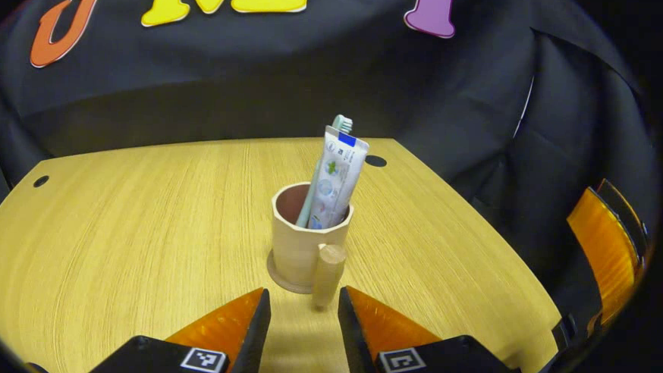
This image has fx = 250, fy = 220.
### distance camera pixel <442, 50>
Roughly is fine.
50 centimetres.

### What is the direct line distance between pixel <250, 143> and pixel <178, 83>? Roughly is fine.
24 centimetres.

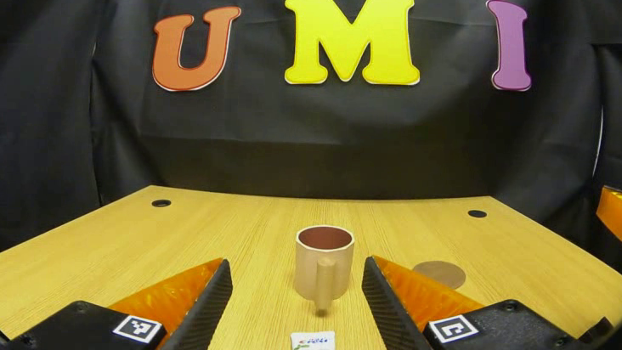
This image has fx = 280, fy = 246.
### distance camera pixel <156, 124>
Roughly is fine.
68 centimetres.

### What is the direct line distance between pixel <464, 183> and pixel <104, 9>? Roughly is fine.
130 centimetres.

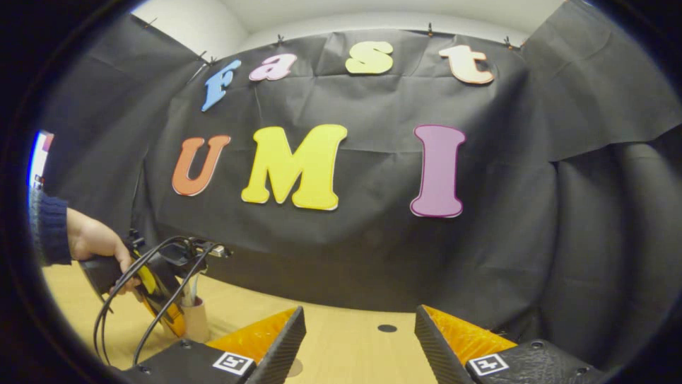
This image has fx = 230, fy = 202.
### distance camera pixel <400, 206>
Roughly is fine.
63 centimetres.

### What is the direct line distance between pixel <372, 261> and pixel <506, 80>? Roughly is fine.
88 centimetres.

